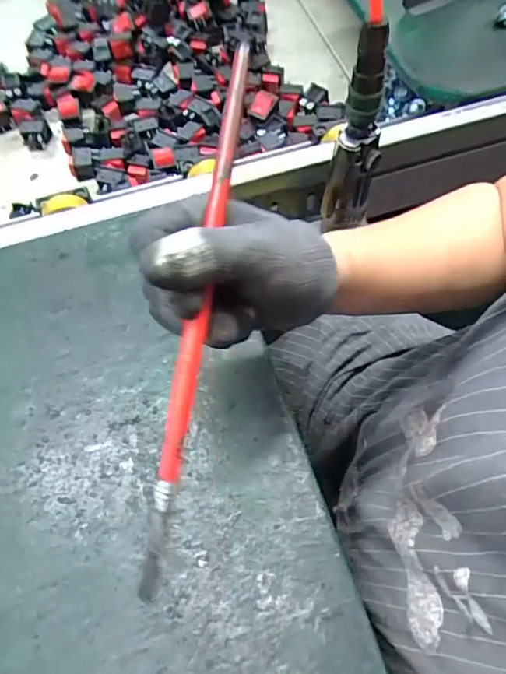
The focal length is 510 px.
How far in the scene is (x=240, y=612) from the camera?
0.311 m

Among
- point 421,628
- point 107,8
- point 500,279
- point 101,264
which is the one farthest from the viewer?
point 107,8

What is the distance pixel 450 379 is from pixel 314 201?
27.5 cm

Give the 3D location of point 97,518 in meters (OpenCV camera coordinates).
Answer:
(-0.103, 0.120, 0.340)

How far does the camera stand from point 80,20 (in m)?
0.689

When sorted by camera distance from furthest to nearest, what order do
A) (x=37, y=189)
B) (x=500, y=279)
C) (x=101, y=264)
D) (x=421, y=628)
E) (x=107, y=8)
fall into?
1. (x=107, y=8)
2. (x=37, y=189)
3. (x=101, y=264)
4. (x=500, y=279)
5. (x=421, y=628)

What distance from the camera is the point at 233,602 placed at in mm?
313

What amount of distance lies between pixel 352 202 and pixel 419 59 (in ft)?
0.654

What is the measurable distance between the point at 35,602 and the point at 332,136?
18.73 inches

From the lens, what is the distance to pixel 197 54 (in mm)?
651

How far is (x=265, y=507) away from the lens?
34.0cm

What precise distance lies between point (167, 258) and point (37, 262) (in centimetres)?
27.3

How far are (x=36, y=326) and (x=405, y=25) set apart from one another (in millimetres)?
502

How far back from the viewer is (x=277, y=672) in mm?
297

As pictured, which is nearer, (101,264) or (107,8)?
(101,264)

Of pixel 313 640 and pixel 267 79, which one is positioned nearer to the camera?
pixel 313 640

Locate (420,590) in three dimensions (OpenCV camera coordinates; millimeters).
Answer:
(103, 155, 314)

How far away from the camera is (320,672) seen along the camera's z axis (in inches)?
11.63

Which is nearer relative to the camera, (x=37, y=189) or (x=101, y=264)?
(x=101, y=264)

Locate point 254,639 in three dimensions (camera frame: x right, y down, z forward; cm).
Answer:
(0.1, 17.9, 30.5)

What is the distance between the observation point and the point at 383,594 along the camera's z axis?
0.351 metres

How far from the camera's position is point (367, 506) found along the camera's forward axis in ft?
1.267

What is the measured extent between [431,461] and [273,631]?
13.8cm
